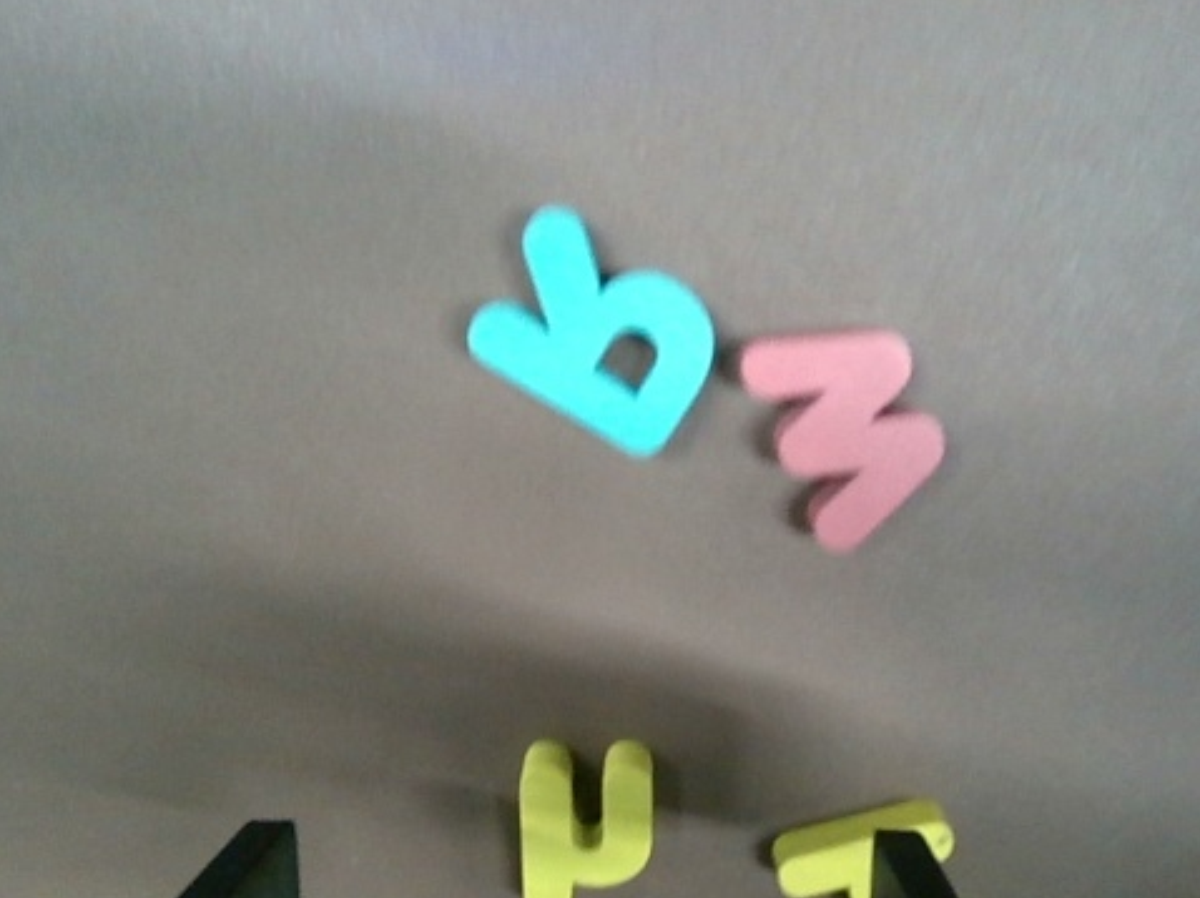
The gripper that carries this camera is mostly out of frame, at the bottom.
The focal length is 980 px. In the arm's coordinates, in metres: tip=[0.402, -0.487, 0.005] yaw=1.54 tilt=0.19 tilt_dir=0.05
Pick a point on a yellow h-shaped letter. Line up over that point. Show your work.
Yellow h-shaped letter: at (548, 836)
Where the gripper would land: (588, 848)
Gap right in the picture ≈ -0.007 m
Gap up in the picture ≈ 0.003 m
Picture right, in the arm's axes = (cos(yaw), sin(yaw)) = (cos(1.54), sin(1.54)) = (0.031, 1.000)
Picture up, in the arm's axes = (-sin(yaw), cos(yaw)) = (-1.000, 0.031)
Move = gap right × picture right + gap up × picture up = -0.007 × (0.031, 1.000) + 0.003 × (-1.000, 0.031) = (-0.003, -0.007) m
Target = tip + move = (0.402, -0.487) + (-0.003, -0.007) = (0.399, -0.494) m
Distance to move = √((-0.003)² + (-0.007)²) = 0.008 m
Lined up already (within 0.02 m)? 0.008 < 0.02, so yes
